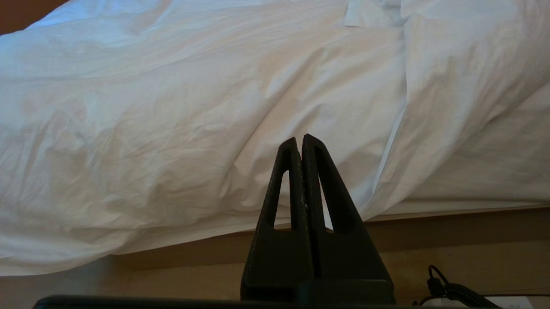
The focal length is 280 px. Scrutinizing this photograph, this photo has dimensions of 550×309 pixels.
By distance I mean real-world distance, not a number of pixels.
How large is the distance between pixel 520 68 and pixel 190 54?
484mm

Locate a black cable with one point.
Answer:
(450, 290)

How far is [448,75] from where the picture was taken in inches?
13.43

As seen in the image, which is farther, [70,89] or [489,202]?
[489,202]

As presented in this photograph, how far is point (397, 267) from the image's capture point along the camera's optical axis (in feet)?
2.310

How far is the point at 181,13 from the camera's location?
655 mm

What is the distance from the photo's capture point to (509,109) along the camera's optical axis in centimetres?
41.0

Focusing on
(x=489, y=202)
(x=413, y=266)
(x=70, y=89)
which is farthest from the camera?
(x=413, y=266)

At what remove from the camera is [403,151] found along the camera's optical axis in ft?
1.124

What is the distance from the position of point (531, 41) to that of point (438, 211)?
303 millimetres

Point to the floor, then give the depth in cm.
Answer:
(172, 279), 80.2 cm

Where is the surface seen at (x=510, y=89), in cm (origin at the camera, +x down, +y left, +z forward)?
(-9.3, -31.8, 37.8)

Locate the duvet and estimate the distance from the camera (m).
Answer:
[172, 129], 0.362 m

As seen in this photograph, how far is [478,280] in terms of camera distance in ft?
2.168

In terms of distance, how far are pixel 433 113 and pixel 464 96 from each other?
49 millimetres

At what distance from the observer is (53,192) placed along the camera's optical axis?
1.206 feet

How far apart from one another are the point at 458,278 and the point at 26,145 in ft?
2.884

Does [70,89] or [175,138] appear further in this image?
[70,89]

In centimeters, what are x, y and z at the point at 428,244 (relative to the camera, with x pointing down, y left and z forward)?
(21.3, -37.4, 68.2)

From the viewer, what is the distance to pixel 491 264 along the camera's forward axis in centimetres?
66.8
